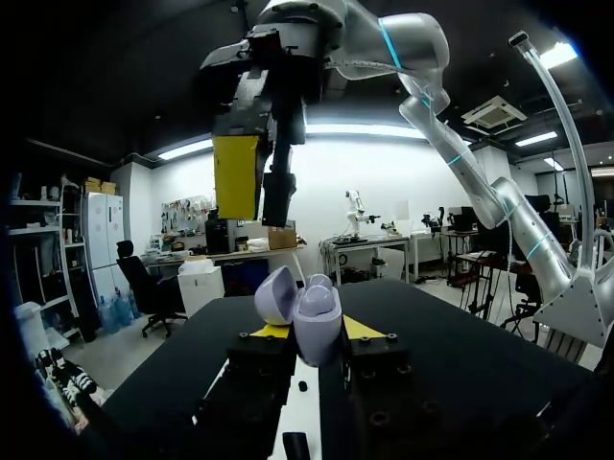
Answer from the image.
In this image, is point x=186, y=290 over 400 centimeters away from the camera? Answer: no
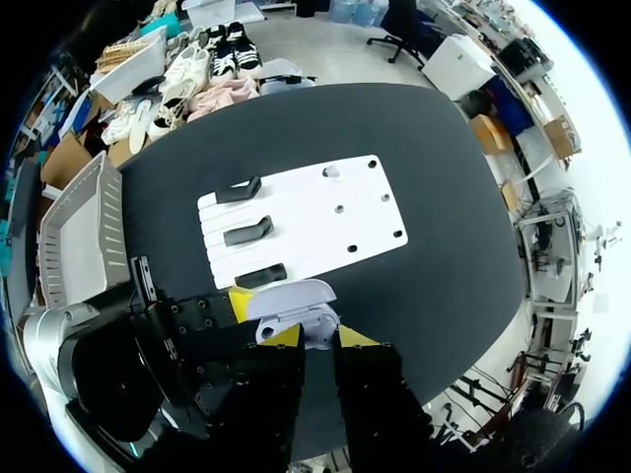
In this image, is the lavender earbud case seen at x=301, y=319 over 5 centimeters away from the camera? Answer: yes
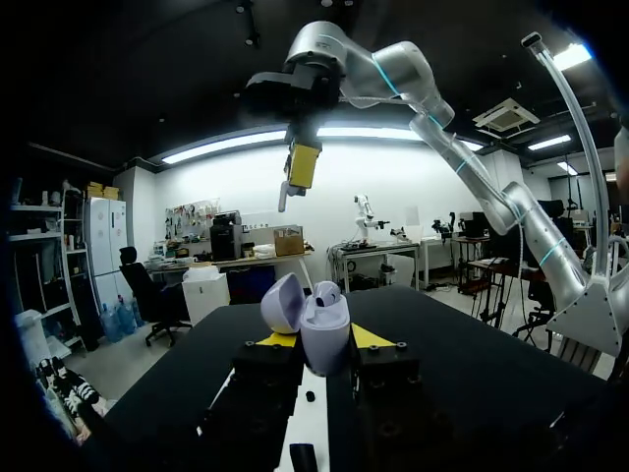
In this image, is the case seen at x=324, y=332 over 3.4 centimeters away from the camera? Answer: yes
